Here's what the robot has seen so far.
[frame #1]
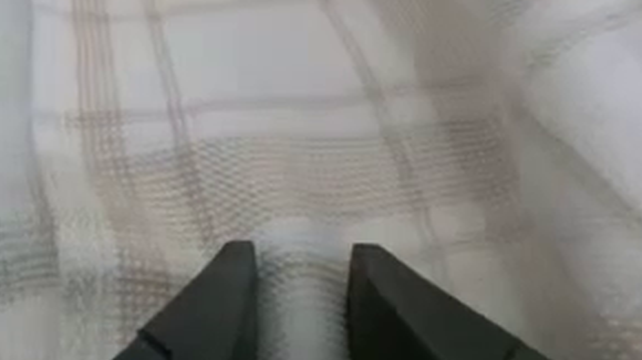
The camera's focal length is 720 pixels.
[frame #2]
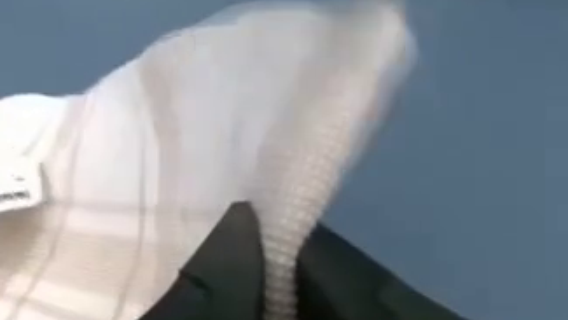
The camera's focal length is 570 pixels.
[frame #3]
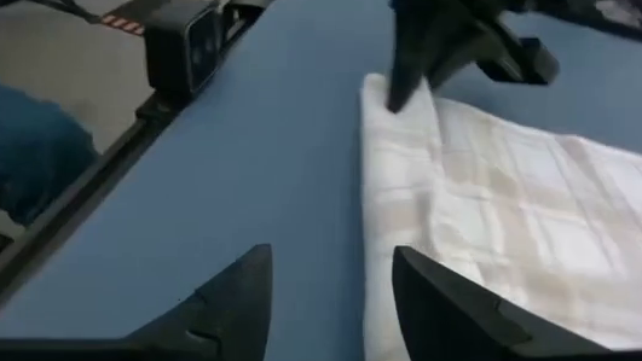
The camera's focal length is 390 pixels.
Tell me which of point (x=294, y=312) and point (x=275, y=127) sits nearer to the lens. point (x=294, y=312)
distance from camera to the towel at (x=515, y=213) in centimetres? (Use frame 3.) 25.0
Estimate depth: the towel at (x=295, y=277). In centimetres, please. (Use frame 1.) 10.7
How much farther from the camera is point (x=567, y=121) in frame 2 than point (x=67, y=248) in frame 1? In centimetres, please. 7.7
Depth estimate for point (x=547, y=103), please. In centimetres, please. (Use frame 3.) 37.7
